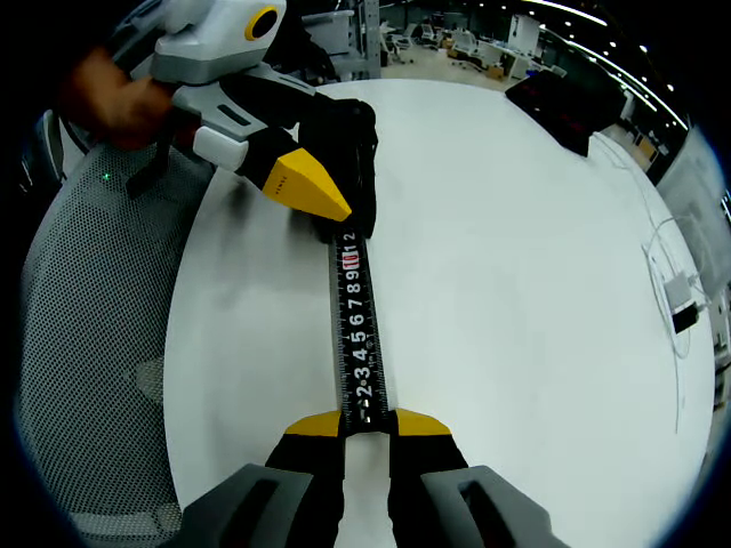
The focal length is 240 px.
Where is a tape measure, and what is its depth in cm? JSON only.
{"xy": [363, 400], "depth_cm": 10.9}
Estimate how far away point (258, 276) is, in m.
0.163
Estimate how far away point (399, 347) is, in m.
0.140
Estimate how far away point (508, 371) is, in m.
0.129
